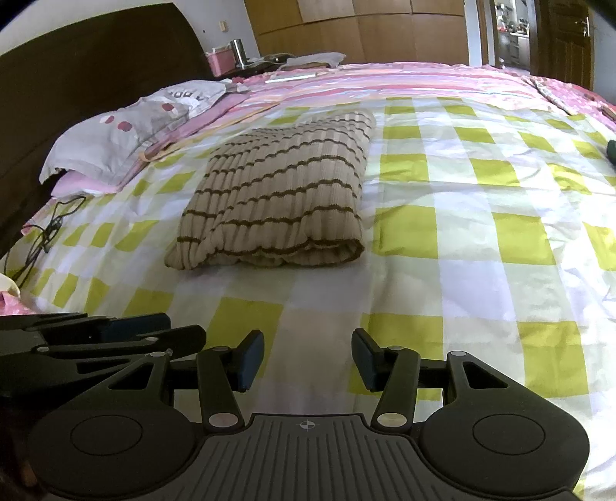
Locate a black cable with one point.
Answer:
[46, 231]

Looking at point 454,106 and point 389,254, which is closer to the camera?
point 389,254

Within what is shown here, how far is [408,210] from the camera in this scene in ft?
0.80

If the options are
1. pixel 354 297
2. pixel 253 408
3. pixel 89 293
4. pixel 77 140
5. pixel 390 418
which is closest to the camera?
pixel 390 418

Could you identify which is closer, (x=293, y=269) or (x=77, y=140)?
(x=293, y=269)

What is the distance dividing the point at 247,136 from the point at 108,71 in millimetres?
1008

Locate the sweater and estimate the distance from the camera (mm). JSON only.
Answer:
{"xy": [277, 200], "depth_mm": 229}

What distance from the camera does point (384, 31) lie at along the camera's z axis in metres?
1.55

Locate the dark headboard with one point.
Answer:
(77, 58)

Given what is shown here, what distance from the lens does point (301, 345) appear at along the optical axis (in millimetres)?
183

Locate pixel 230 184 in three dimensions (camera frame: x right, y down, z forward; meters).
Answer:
(-0.075, -0.078, 0.260)

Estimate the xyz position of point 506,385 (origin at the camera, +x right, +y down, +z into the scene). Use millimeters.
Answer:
(55, 33, 61)

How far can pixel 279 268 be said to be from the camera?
235 mm

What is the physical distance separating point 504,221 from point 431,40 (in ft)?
7.29

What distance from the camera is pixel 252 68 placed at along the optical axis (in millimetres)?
1233

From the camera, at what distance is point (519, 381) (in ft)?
0.42

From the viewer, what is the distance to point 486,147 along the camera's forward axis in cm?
30.5

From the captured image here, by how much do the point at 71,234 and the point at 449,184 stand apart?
2.034ft

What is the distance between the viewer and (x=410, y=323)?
176 mm

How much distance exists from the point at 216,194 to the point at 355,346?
19.9 cm
